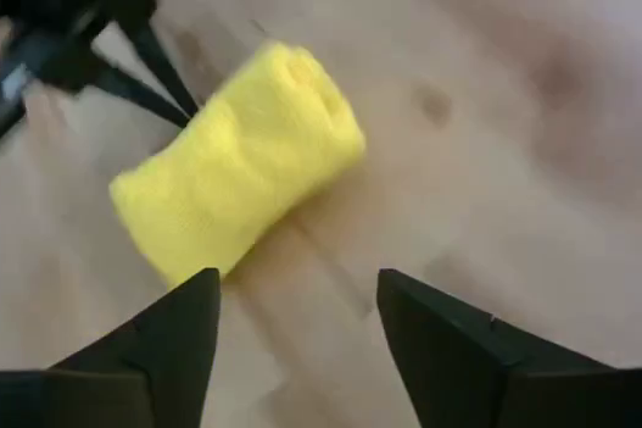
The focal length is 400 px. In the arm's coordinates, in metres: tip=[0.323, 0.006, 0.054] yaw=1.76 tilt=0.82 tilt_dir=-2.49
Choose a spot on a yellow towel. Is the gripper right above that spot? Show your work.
Yellow towel: at (272, 138)
Going straight down, the gripper lands at: (365, 311)
Error right in the picture ≈ -0.024 m
Error up in the picture ≈ 0.066 m
Picture right, in the arm's axes = (cos(yaw), sin(yaw)) = (cos(1.76), sin(1.76)) = (-0.188, 0.982)
Picture up, in the arm's axes = (-sin(yaw), cos(yaw)) = (-0.982, -0.188)
Move = error right × picture right + error up × picture up = -0.024 × (-0.188, 0.982) + 0.066 × (-0.982, -0.188) = (-0.060, -0.036) m
Goal = tip + move = (0.323, 0.006) + (-0.060, -0.036) = (0.263, -0.030) m
Distance to move = √((-0.060)² + (-0.036)²) = 0.070 m
Lined up (within 0.02 m)? 0.070 ≥ 0.02, so no
